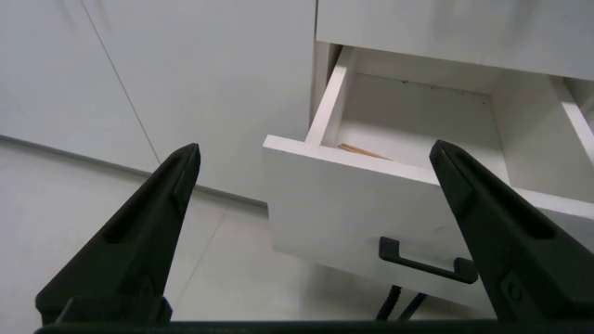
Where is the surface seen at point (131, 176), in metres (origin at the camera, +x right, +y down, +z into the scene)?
(-0.509, 0.013, 0.936)

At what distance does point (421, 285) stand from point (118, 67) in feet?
2.09

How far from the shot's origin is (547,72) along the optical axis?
0.37m

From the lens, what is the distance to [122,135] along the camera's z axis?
725 mm

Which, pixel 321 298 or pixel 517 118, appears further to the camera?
pixel 321 298

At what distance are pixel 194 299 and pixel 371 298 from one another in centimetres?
41.2

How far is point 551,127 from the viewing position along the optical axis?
409mm

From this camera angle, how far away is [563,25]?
0.34 meters

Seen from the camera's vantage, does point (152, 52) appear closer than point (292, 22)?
No

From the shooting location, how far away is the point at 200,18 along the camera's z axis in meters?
0.45

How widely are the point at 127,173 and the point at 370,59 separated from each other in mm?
783

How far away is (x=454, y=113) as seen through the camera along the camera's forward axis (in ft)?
1.92

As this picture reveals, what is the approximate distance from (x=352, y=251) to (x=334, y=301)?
0.38 meters

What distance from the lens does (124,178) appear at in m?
0.93

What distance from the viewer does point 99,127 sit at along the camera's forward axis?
72.8cm

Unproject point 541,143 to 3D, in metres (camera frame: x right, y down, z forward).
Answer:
(0.344, -0.041, 0.426)

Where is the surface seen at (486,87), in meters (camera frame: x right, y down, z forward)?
(0.385, -0.172, 0.612)

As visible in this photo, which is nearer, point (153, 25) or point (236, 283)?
point (153, 25)

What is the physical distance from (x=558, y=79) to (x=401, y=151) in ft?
0.78

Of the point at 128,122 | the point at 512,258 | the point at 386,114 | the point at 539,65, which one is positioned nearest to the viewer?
the point at 512,258

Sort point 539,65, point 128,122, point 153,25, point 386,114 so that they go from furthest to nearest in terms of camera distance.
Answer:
1. point 128,122
2. point 386,114
3. point 153,25
4. point 539,65

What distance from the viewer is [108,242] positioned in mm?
79
